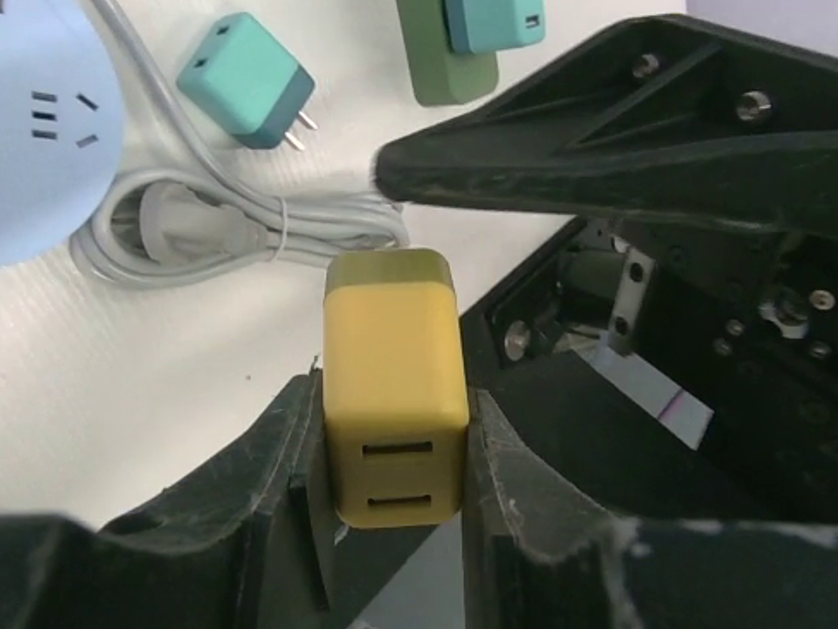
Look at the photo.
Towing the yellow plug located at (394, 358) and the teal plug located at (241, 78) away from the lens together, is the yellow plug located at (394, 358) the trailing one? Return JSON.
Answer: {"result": "yes"}
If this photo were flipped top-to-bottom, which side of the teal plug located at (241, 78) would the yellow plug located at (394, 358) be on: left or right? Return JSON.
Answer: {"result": "right"}
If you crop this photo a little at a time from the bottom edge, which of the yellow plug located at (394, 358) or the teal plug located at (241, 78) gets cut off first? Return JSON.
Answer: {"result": "the yellow plug"}
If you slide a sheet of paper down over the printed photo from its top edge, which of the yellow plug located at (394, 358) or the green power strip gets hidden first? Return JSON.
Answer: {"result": "the green power strip"}
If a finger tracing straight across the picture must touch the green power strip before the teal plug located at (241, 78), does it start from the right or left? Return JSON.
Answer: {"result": "right"}
